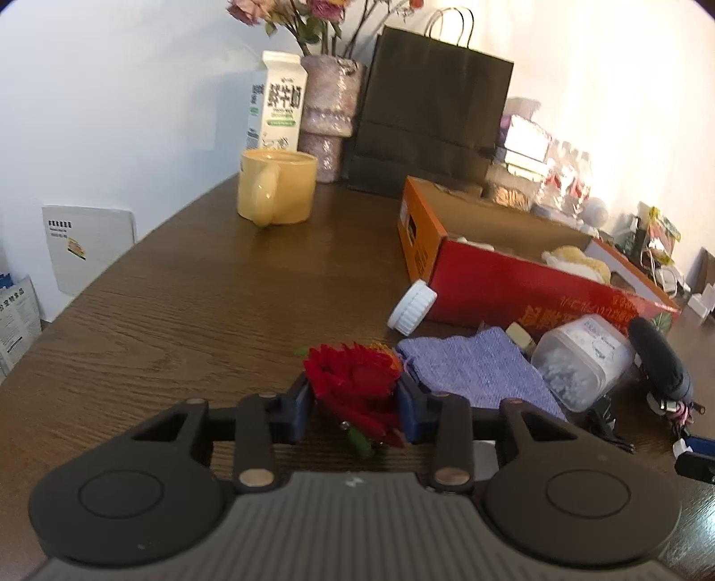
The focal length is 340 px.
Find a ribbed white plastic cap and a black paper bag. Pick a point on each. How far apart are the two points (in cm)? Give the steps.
Ribbed white plastic cap: pixel (413, 307), depth ≈ 22.1 cm
Black paper bag: pixel (433, 105), depth ≈ 51.8 cm
Offset across the image ≈ 36.7 cm
Depth offset = 51.8 - 22.1 = 29.7 cm
Distance = sqrt(offset across the image^2 + depth offset^2) = sqrt(36.7^2 + 29.7^2) = 47.2 cm
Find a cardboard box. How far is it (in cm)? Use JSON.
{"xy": [507, 285], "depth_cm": 24.1}
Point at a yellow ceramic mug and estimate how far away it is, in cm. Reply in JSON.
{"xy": [276, 182], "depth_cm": 32.5}
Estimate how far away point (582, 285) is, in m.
0.24
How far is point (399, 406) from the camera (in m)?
0.12
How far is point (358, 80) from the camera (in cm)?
50.3
